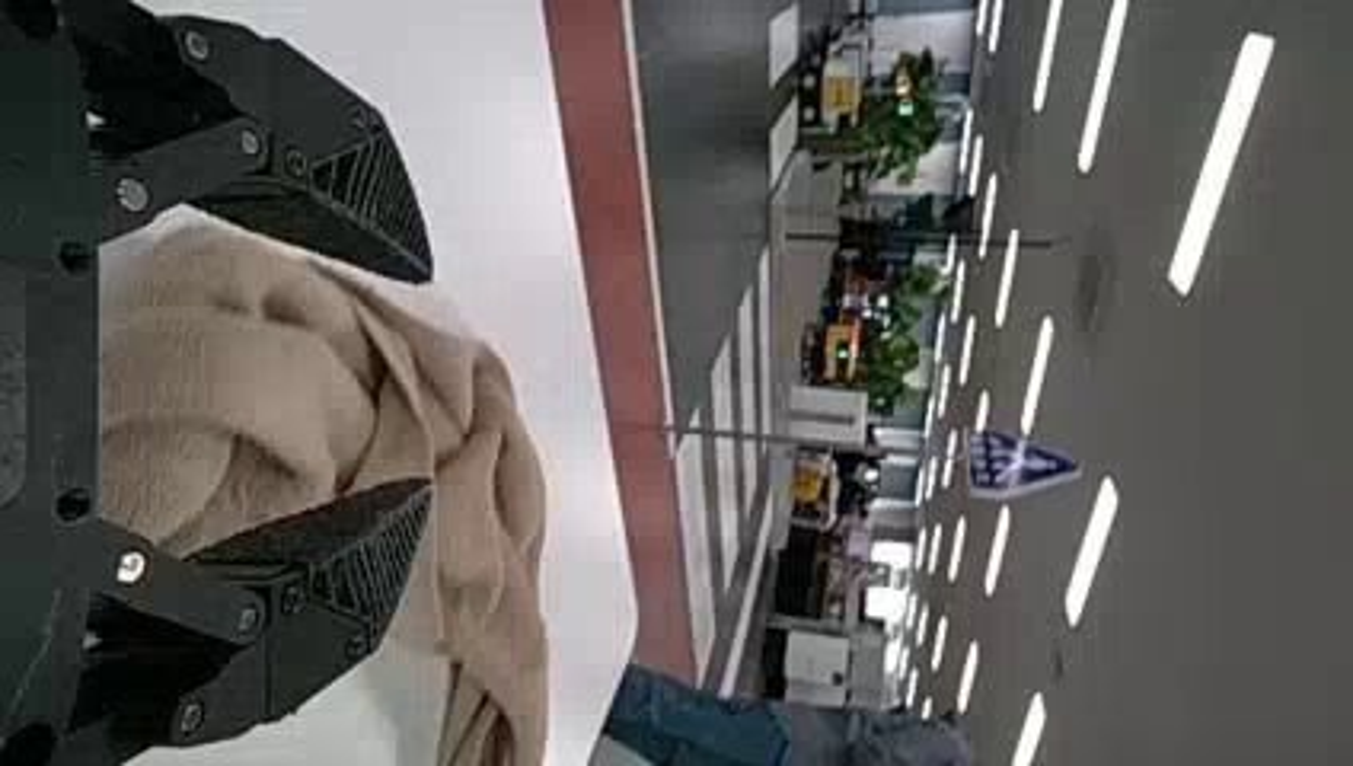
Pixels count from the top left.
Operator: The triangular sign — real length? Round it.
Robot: 0.5 m
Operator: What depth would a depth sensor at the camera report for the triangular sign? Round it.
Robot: 3.2 m
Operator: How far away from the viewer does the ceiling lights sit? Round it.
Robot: 3.3 m
